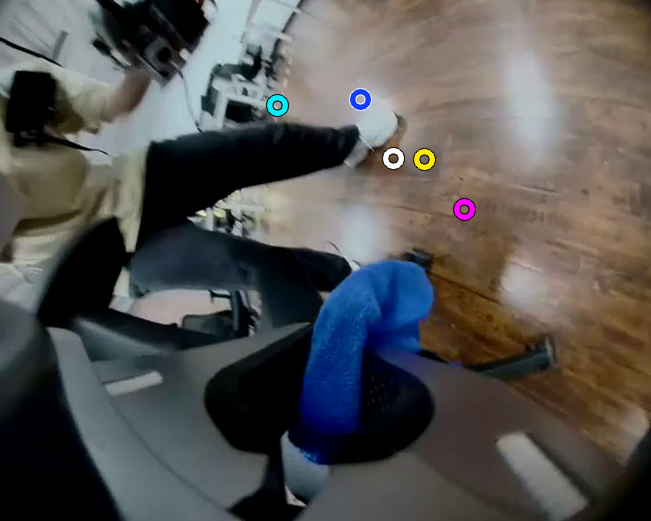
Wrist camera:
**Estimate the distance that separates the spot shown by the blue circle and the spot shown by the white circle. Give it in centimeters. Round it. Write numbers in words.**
forty-two centimetres

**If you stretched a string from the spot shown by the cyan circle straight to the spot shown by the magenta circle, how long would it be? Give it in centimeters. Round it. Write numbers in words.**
two hundred sixty-six centimetres

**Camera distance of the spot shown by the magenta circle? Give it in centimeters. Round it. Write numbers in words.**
forty centimetres

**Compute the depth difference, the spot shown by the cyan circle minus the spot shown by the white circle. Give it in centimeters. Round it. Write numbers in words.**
one hundred thirty centimetres

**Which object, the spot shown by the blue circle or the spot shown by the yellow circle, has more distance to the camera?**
the spot shown by the blue circle

